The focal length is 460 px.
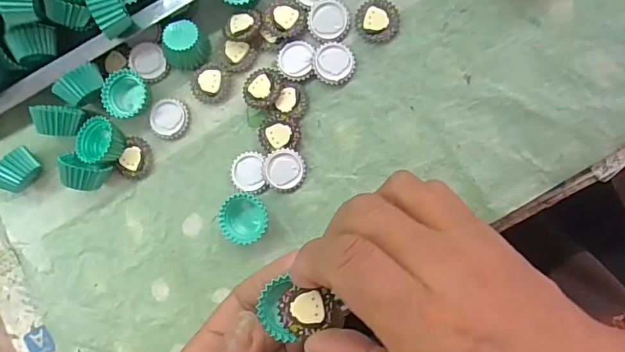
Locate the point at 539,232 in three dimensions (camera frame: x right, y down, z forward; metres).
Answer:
(0.184, 0.045, 0.370)

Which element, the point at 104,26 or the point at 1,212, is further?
the point at 1,212

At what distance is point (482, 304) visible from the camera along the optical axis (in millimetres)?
164

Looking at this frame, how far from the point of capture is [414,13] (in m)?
0.30

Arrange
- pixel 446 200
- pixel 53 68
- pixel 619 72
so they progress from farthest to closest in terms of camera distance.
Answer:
pixel 53 68 > pixel 619 72 > pixel 446 200

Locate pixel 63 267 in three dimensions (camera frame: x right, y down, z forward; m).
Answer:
(-0.176, 0.065, 0.323)

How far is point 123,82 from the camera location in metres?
0.32

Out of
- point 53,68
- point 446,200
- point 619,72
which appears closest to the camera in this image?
point 446,200

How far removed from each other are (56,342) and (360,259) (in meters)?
0.26

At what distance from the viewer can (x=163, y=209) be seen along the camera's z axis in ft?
1.04

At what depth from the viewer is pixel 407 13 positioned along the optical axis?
0.30 meters

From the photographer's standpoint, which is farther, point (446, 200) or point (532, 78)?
point (532, 78)

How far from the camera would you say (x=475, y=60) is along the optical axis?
11.54 inches

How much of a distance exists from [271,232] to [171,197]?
2.96 inches

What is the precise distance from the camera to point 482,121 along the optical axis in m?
0.29

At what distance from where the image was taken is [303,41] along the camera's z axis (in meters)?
0.31

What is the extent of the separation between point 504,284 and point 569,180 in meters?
0.15

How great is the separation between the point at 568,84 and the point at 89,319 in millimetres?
351

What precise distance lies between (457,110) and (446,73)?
25 mm

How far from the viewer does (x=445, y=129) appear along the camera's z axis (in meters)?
0.29

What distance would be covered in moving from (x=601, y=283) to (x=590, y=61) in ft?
0.57

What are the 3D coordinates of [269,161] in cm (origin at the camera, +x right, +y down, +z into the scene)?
(-2.8, -0.9, 29.9)

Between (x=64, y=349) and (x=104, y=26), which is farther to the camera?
(x=64, y=349)
